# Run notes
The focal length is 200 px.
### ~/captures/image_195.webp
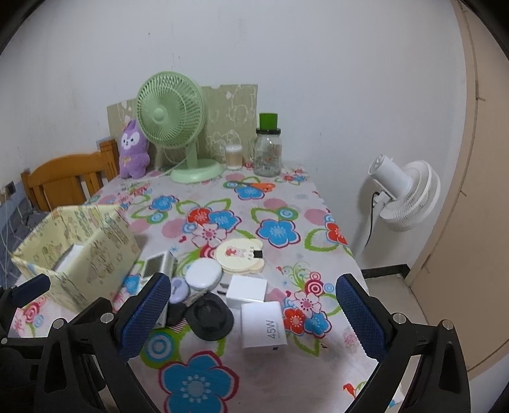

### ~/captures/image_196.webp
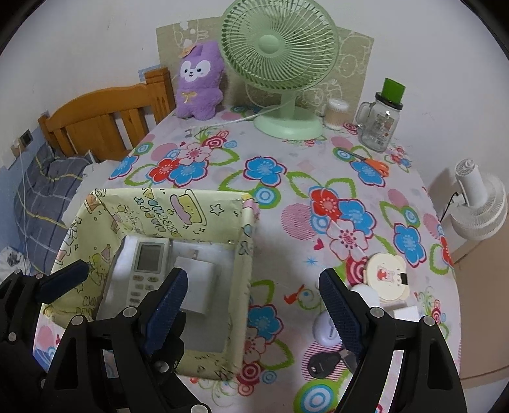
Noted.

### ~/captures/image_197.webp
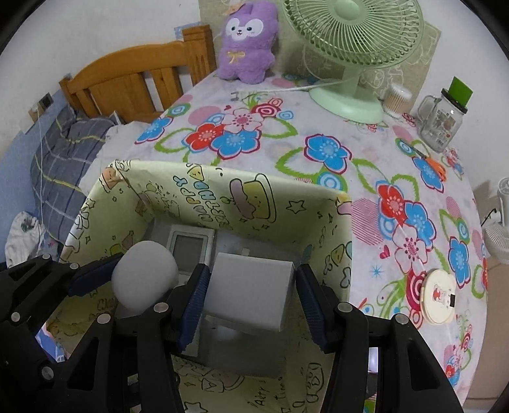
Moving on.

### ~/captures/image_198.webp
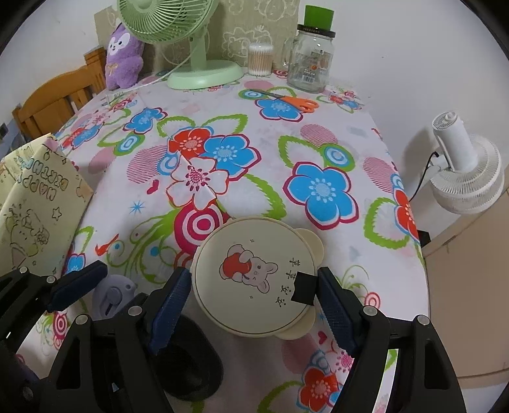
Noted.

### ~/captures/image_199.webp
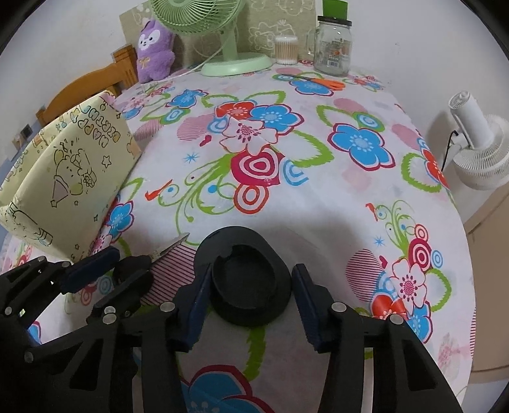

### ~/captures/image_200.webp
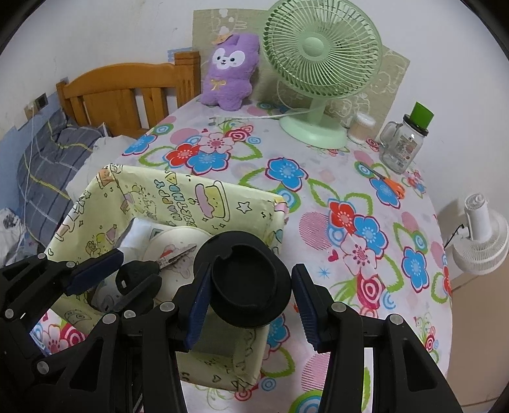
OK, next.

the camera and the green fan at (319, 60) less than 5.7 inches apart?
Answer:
no
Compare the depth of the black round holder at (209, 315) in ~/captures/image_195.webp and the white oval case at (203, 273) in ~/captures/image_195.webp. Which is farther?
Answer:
the white oval case
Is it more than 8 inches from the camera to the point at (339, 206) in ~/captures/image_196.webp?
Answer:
yes
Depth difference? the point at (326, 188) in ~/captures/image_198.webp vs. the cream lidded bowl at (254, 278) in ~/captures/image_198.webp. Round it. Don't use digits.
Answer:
four inches
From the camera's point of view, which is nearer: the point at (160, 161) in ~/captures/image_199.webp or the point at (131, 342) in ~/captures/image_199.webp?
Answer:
the point at (131, 342) in ~/captures/image_199.webp
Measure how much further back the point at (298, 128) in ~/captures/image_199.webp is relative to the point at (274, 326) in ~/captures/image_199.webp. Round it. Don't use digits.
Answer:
four inches
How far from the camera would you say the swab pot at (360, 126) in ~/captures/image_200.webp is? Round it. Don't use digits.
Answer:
seventeen inches
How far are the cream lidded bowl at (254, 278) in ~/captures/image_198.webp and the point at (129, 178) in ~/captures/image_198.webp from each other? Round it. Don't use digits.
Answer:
seven inches
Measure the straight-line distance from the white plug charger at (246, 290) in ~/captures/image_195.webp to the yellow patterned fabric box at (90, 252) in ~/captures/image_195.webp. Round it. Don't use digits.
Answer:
eight inches
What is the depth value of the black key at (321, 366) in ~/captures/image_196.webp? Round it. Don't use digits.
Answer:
six inches
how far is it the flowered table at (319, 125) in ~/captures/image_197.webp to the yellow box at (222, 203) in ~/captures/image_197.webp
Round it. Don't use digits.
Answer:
ten inches
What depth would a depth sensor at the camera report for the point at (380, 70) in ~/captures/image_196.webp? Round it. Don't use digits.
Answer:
fourteen inches
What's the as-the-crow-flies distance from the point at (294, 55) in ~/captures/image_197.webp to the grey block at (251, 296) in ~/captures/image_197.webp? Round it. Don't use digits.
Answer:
twenty-one inches
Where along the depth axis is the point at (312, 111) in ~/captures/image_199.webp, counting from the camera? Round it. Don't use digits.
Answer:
nine inches
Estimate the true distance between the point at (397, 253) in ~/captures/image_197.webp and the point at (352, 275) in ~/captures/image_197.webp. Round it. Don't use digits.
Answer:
three inches
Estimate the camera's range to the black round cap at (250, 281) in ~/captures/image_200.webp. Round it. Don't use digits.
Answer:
four inches
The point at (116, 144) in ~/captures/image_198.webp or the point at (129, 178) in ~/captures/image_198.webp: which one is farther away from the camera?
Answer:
the point at (116, 144) in ~/captures/image_198.webp
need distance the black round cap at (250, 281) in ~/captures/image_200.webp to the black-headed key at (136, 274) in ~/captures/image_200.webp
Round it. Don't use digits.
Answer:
three inches
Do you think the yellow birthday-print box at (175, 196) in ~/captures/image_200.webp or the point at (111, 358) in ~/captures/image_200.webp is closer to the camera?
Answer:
the point at (111, 358) in ~/captures/image_200.webp
